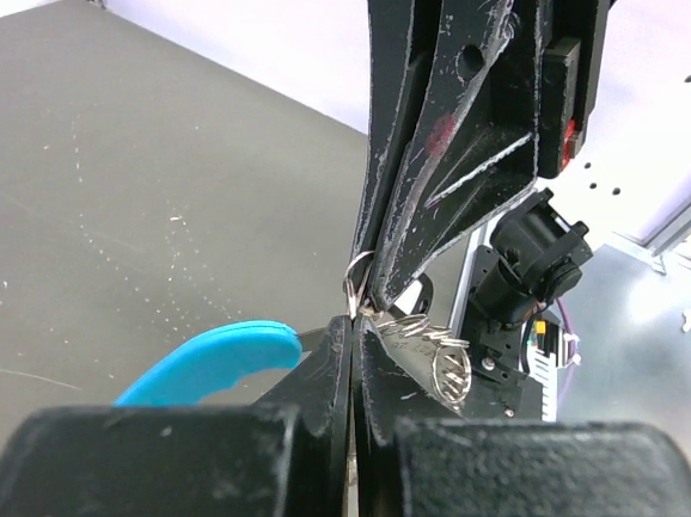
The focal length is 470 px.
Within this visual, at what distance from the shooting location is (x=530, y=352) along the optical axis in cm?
51.5

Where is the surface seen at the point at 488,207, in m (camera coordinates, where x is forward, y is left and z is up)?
(0.174, -0.053, 0.019)

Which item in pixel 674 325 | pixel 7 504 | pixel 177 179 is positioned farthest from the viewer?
pixel 674 325

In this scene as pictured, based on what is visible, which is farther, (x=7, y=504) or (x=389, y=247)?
(x=389, y=247)

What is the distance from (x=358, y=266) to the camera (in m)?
0.155

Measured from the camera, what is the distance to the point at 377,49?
0.150 metres

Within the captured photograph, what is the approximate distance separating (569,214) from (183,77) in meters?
0.552

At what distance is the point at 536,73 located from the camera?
0.145 metres

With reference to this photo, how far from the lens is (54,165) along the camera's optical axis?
492 millimetres

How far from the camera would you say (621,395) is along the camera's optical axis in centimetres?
51.0

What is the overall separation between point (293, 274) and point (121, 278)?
0.164 metres

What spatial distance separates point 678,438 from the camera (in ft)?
1.614

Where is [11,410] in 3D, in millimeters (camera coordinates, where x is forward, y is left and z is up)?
(327, 237, -108)

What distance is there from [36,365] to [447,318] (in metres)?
0.384

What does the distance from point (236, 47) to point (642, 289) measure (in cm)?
72.6

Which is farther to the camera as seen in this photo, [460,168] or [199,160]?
[199,160]

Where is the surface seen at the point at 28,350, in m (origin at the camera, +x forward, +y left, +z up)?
(0.357, 0.245, -0.071)

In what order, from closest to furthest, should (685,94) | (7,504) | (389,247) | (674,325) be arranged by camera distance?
1. (7,504)
2. (389,247)
3. (685,94)
4. (674,325)

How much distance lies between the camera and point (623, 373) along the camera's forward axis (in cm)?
53.6

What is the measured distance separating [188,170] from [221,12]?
340mm

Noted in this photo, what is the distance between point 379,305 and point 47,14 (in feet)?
2.552

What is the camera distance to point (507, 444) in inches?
1.26

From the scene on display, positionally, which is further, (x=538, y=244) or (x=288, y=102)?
(x=288, y=102)
